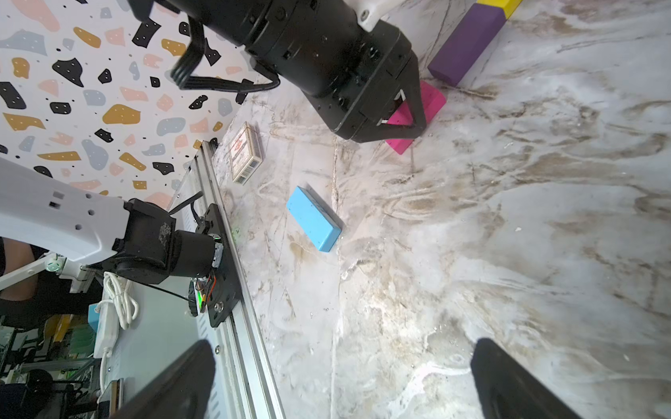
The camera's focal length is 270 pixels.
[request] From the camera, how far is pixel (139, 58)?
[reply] 50.1 cm
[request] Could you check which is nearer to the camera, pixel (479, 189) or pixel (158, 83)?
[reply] Pixel (479, 189)
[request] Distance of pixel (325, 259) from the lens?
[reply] 28.4 cm
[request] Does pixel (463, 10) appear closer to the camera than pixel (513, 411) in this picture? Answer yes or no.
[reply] No
